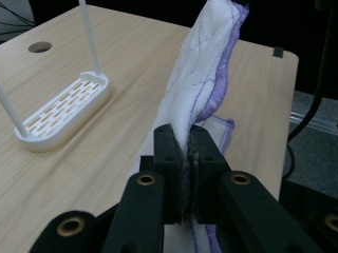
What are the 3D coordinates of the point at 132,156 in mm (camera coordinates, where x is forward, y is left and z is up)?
(307, 49, -41)

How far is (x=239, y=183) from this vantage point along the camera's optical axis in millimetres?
70

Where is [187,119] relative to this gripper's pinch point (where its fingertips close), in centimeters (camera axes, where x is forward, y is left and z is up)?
(0.1, -0.3, 1.0)

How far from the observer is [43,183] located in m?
0.270

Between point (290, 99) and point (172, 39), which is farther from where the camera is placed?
point (172, 39)

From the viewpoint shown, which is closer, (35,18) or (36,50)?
(36,50)

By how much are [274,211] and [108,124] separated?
308 millimetres

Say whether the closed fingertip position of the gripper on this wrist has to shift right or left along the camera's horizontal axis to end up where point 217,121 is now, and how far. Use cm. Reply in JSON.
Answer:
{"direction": "right", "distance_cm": 6.9}

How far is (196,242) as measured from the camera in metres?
0.088

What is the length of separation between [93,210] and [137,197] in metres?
0.218

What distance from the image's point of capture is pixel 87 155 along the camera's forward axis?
30.3 centimetres

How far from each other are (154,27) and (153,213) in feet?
1.905

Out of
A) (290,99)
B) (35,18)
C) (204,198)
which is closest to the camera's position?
(204,198)

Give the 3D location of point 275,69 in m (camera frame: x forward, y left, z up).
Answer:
(0.472, -0.215, 0.117)

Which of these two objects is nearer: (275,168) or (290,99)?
(275,168)

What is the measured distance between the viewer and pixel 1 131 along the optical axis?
32.1 cm

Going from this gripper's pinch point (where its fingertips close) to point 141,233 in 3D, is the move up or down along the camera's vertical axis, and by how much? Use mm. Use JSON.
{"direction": "down", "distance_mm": 18}

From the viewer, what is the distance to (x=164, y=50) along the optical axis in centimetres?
49.9

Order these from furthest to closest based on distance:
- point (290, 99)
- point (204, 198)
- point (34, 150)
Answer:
1. point (290, 99)
2. point (34, 150)
3. point (204, 198)

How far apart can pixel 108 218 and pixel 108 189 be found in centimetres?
22.0

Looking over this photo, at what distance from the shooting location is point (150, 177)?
7.3 centimetres

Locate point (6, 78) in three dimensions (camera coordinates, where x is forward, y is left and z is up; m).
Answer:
(0.403, 0.297, 0.088)

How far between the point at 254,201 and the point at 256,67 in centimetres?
45.7

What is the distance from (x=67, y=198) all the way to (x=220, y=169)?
0.777 feet

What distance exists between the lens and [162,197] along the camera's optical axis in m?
0.064

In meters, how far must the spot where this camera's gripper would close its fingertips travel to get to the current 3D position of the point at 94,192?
0.196

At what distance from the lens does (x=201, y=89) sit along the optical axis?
122 millimetres
